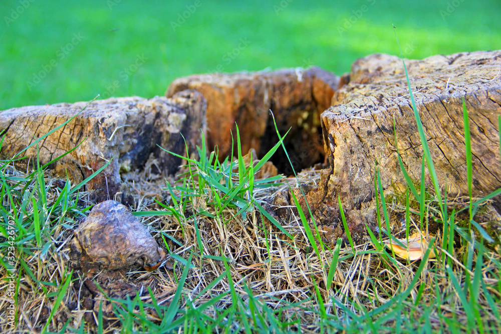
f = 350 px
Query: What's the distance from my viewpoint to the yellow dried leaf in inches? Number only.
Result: 12.6
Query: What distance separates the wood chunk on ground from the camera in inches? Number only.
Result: 12.5
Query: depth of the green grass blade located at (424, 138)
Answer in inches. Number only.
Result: 11.9
